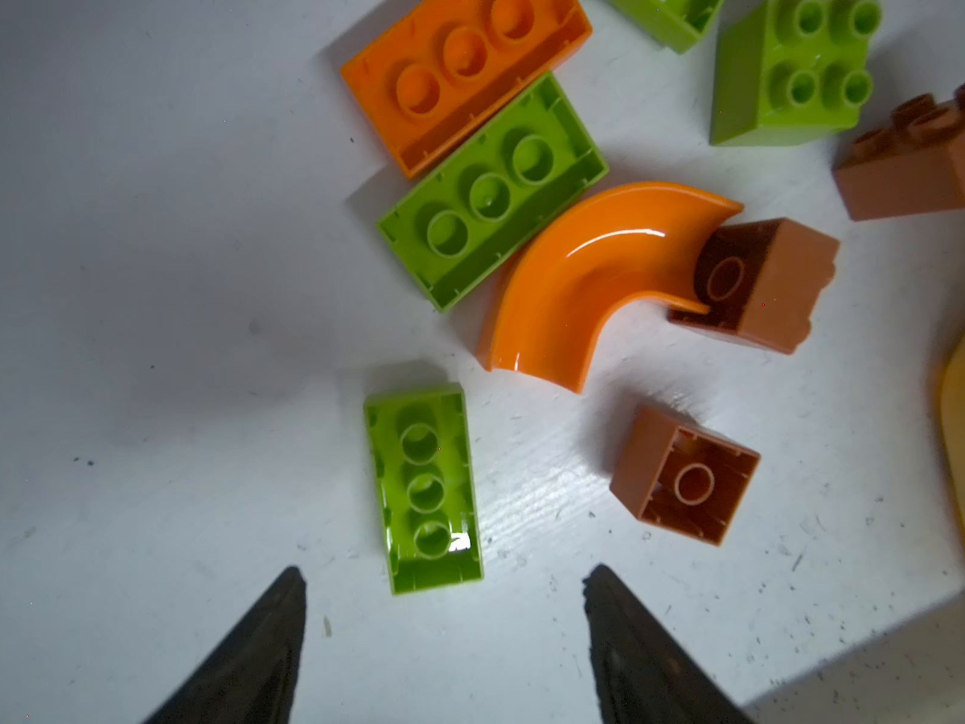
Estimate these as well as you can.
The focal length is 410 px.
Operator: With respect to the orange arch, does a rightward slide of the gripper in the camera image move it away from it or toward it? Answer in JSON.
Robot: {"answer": "toward it"}
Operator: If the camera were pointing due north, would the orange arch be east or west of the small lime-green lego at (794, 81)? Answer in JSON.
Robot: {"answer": "west"}
